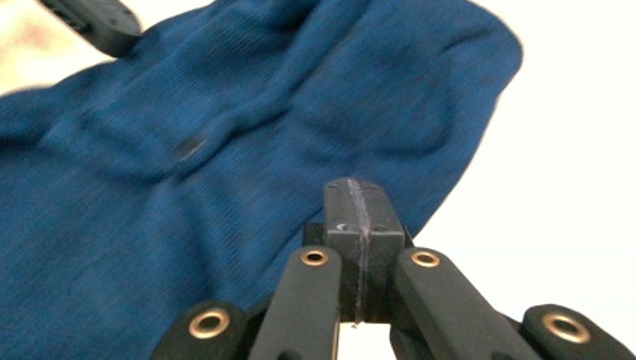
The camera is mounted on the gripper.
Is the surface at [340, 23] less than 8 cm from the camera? No
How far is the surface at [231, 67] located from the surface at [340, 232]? My estimate is 14.7 cm.
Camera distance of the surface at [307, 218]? Estimated at 15.4 cm.
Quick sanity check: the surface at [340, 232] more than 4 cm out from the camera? Yes
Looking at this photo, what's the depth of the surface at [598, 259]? The depth is 14.2 cm.
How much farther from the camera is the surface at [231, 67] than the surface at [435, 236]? Roughly 4.1 cm.
